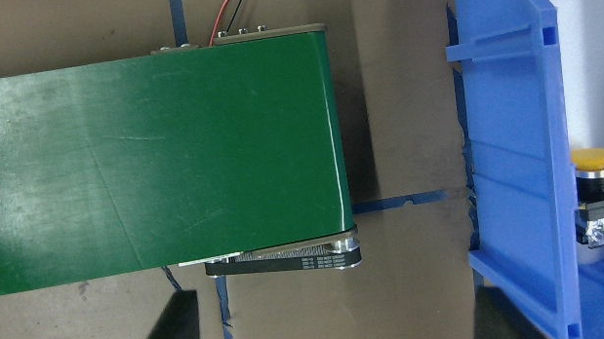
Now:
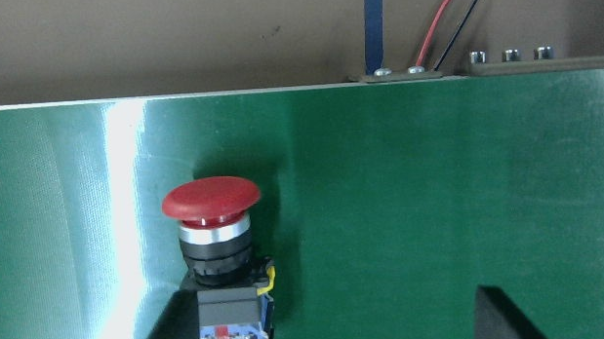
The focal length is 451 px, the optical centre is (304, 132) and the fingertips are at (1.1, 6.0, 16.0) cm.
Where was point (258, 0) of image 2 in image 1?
[96, 13]
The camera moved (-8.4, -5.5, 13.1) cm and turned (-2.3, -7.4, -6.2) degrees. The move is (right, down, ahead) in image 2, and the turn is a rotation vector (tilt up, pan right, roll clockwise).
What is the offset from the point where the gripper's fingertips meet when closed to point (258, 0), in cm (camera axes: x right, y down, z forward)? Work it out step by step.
Match in image 1: (96, 13)
Lens distortion: small
Without the rotation = (96, 13) rotated by (2.3, 7.4, 6.2) degrees = (175, -18)
Shift in x = 175 - 258 = -83 px
Pixels from centre = 175 - 304 = -129 px
Depth = (focal length × move right - pixels from centre × move ahead) / shift = (451 × (-8.4) - (-129) × 13.1) / (-83) = (-3788.4 - (-1689.9)) / (-83) = -2098.5 / (-83) = 25.3 cm
Right of the camera = (x - centre x) × depth / focal length = (258 - 304) × 25.3 / 451 = -2.6 cm
Down from the camera = (y - centre y) × depth / focal length = (0 - 132) × 25.3 / 451 = -7.4 cm
From the fingertips = (right, down, depth) - fingertips = (-2.6, -7.4, 25.3) - (1.1, 6.0, 16.0) = (-3.7, -13.4, 9.3) cm
If I closed now, would that point be between the fingertips? no
